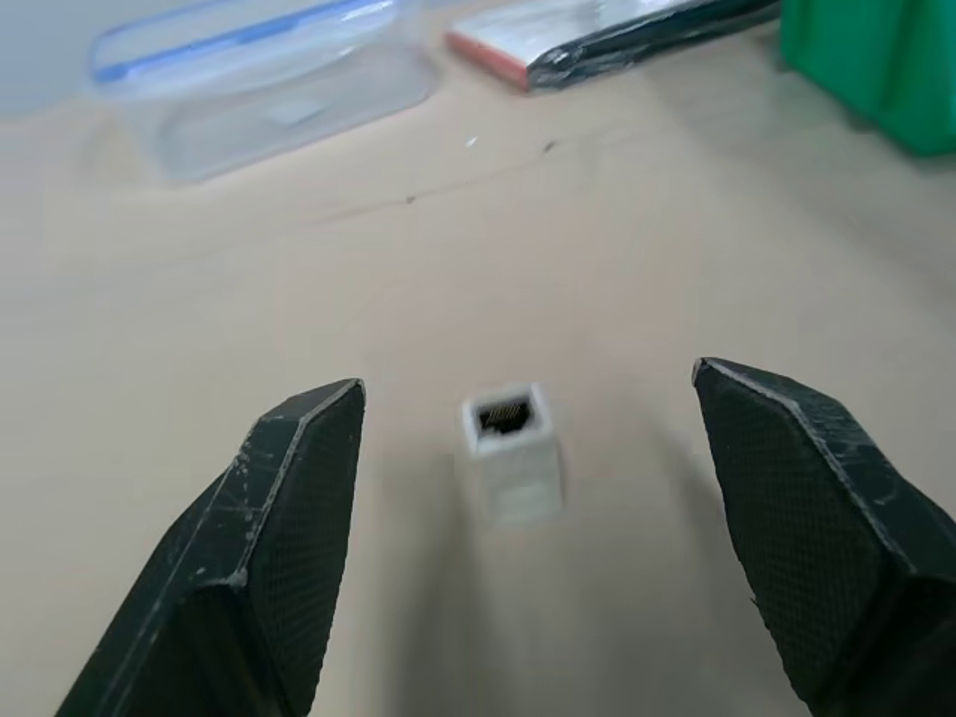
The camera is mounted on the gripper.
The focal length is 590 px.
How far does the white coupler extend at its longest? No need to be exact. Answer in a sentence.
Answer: I'd guess 1 inch.
